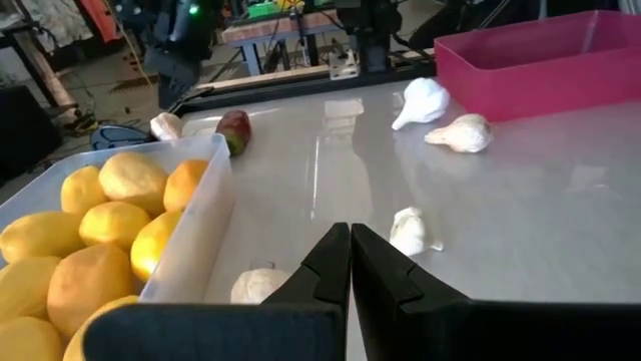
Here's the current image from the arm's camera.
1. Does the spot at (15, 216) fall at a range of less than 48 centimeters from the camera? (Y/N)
Y
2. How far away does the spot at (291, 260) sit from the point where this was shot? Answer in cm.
Around 26.4 centimeters.
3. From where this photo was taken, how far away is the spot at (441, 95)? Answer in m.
About 0.387 meters from the camera.
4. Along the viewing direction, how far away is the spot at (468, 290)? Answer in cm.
Its depth is about 21.6 centimeters.
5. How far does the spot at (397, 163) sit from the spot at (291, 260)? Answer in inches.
Best guess: 6.4 inches.
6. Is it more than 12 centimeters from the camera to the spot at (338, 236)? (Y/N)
N
